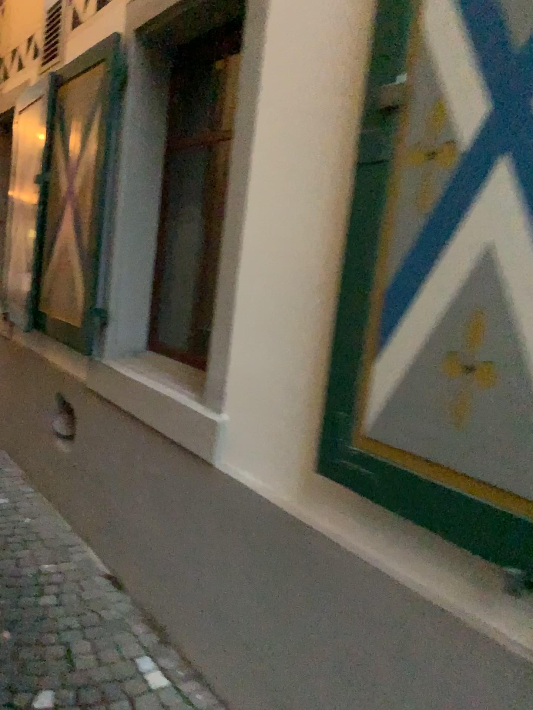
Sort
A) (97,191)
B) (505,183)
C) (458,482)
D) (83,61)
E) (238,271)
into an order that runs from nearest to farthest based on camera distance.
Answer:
(505,183)
(458,482)
(238,271)
(97,191)
(83,61)

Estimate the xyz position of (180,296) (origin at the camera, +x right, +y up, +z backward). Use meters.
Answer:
(-0.43, 0.25, -2.98)

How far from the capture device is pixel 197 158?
9.59ft

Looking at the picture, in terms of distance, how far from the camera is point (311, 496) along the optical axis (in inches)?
64.9

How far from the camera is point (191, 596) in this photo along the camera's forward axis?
2104 millimetres

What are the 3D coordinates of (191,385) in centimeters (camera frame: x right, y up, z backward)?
(-30, -16, -243)

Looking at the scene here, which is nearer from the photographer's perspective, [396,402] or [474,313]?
[474,313]

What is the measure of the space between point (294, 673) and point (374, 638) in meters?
0.36

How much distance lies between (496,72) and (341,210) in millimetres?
541

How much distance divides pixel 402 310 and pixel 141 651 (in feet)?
5.25

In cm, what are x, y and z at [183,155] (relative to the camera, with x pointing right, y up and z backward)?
(-40, 94, -288)

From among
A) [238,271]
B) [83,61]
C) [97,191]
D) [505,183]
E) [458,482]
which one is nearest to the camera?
[505,183]

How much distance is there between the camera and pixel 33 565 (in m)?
2.63

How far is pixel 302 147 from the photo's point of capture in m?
1.72

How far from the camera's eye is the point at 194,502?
2.12 meters

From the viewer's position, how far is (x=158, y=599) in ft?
7.59

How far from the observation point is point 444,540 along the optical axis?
1.25 meters

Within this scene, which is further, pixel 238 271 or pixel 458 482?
pixel 238 271

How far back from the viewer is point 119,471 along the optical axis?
2.69m

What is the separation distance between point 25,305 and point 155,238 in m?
1.28

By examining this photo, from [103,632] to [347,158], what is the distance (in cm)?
187

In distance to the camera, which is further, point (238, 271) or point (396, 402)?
point (238, 271)

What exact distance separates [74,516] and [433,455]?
2409 mm
